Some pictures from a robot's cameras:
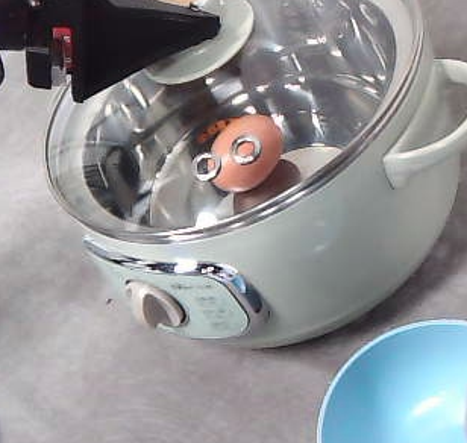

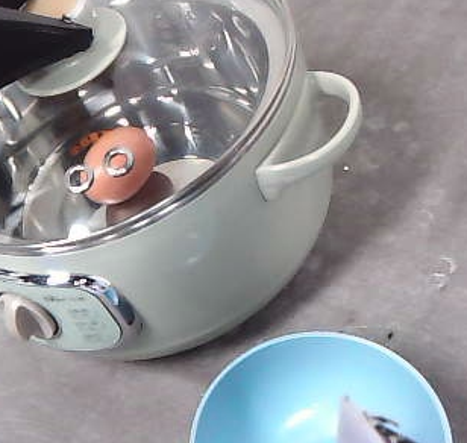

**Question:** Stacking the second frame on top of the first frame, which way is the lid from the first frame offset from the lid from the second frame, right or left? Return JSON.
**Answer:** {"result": "right"}

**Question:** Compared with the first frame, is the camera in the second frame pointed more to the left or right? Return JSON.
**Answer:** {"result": "right"}

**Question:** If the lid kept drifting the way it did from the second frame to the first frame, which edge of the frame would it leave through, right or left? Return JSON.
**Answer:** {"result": "right"}

